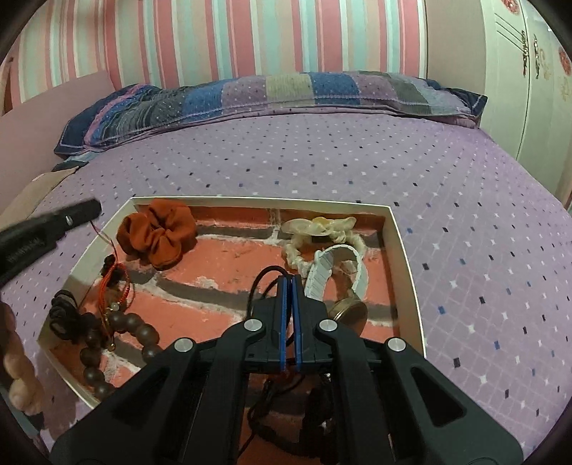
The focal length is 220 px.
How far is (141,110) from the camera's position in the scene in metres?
0.728

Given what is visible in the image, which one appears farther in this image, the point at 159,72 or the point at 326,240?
the point at 159,72

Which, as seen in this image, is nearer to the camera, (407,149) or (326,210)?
(326,210)

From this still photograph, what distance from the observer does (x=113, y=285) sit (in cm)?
18.0

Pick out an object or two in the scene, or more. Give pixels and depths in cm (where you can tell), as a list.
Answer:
- thin black hair tie (260, 282)
- brass disc (351, 312): 12.5 cm
- dark wooden bead bracelet (117, 343)
- white ribbed band (321, 272)

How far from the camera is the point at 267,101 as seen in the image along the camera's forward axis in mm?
674

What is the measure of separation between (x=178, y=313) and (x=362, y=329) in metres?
0.149

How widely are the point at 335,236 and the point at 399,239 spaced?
58 millimetres

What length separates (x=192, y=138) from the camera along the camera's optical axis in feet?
1.885

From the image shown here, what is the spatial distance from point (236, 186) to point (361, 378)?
0.984ft

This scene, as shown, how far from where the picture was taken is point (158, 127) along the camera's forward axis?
27.80 inches

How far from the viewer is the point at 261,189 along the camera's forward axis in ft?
0.993

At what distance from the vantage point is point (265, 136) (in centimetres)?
50.4

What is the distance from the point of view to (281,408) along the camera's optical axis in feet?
0.357

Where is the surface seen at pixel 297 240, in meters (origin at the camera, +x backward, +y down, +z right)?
(-0.204, 0.012, 0.012)

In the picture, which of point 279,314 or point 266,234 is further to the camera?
point 266,234

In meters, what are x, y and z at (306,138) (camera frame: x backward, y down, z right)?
(-0.472, -0.202, 0.048)

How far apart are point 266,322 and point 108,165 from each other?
78.0 cm
